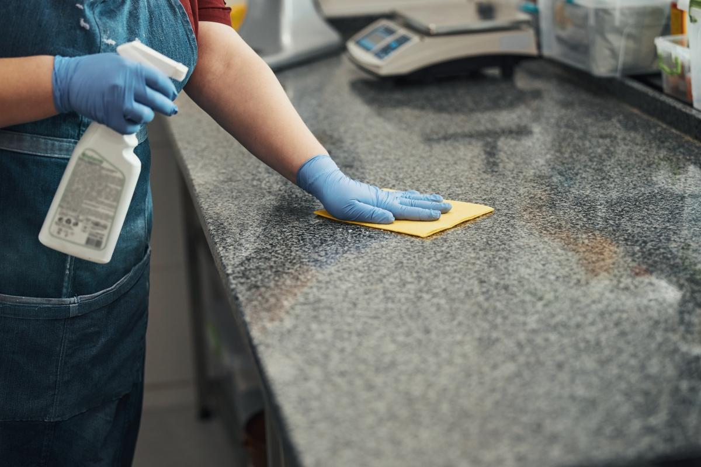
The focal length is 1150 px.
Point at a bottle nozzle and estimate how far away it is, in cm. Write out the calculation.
Position in the image: (153, 59)
Opposite edges: (119, 45), (186, 74)
Apparent size = sqrt((186 - 119)^2 + (74 - 45)^2) = 73 px
Actual size: about 8.2 cm
Distance = focal length * actual size / apparent size = 1150 * 8.2 / 73 = 129.2 cm
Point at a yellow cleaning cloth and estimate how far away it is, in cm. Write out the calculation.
Position in the image: (426, 226)
Opposite edges: (315, 213), (493, 209)
Apparent size = sqrt((493 - 315)^2 + (213 - 209)^2) = 178 px
Actual size: about 21.9 cm
Distance = focal length * actual size / apparent size = 1150 * 21.9 / 178 = 141.5 cm
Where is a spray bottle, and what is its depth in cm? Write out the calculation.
Position in the image: (100, 179)
Opposite edges: (69, 253), (155, 51)
Apparent size = sqrt((155 - 69)^2 + (253 - 51)^2) = 220 px
Actual size: about 24.2 cm
Distance = focal length * actual size / apparent size = 1150 * 24.2 / 220 = 126.5 cm
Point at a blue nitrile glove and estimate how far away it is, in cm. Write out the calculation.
Position in the image: (364, 197)
Opposite edges: (297, 177), (439, 216)
Apparent size = sqrt((439 - 297)^2 + (216 - 177)^2) = 147 px
Actual size: about 18.3 cm
Distance = focal length * actual size / apparent size = 1150 * 18.3 / 147 = 143.2 cm
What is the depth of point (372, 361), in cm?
113.0
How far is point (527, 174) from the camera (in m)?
1.603
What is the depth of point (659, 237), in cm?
136.6
